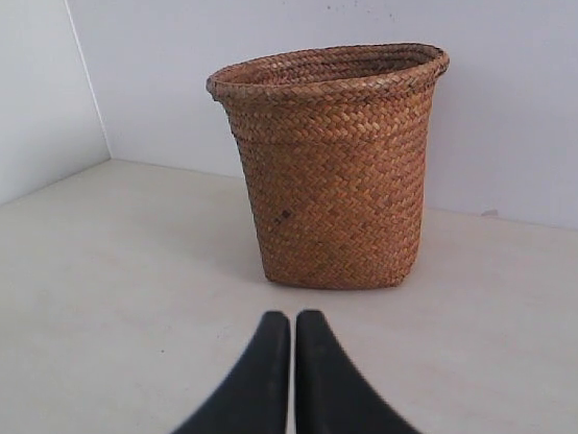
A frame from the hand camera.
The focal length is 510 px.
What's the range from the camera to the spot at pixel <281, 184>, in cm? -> The depth of the spot at pixel <281, 184> is 52.6 cm.
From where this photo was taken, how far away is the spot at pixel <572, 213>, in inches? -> The spot at pixel <572, 213> sits 25.0 in from the camera.
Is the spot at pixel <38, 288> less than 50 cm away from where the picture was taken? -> No.
